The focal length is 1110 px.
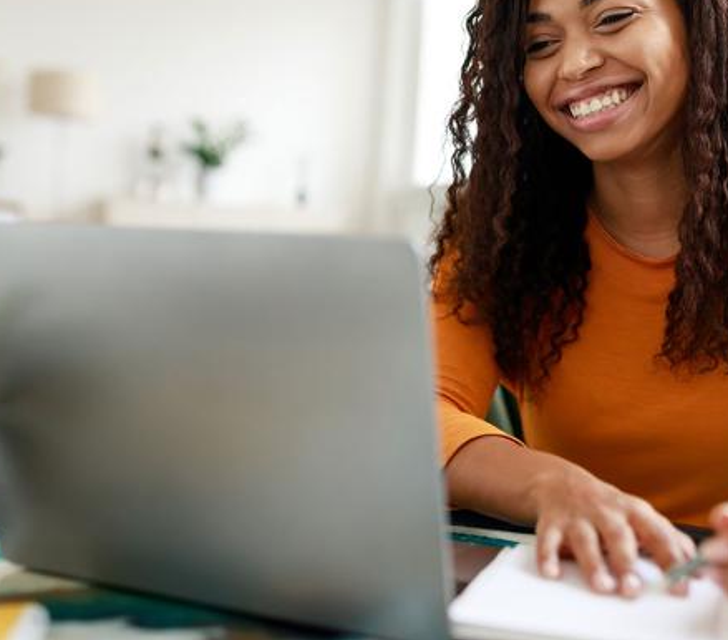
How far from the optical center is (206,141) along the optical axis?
6.60 m

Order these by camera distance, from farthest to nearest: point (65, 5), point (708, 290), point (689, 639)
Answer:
point (65, 5), point (708, 290), point (689, 639)

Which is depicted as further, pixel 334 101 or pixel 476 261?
pixel 334 101

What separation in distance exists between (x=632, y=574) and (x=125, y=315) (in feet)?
1.09

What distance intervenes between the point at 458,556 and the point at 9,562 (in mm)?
301

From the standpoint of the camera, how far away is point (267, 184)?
6.87 metres

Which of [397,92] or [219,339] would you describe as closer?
[219,339]

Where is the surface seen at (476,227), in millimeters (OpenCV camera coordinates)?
(137, -112, 1339)

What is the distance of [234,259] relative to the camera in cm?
59

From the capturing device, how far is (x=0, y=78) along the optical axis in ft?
20.4

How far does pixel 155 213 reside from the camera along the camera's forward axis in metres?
6.16

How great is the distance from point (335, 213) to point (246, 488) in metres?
6.31

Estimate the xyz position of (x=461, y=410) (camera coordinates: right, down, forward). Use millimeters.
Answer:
(103, 95, 1165)

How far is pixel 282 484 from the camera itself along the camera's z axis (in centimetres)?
60

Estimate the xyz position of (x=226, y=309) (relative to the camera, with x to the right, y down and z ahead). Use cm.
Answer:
(-7, -1, 59)

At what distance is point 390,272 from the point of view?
0.54m

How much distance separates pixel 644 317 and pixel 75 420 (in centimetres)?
76

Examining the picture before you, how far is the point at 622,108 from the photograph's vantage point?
1.23 metres

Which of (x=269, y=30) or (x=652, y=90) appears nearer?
(x=652, y=90)

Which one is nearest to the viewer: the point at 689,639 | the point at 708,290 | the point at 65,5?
the point at 689,639

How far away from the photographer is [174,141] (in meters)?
6.60

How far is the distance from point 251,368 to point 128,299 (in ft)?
0.29

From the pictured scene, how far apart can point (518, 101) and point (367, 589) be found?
85cm
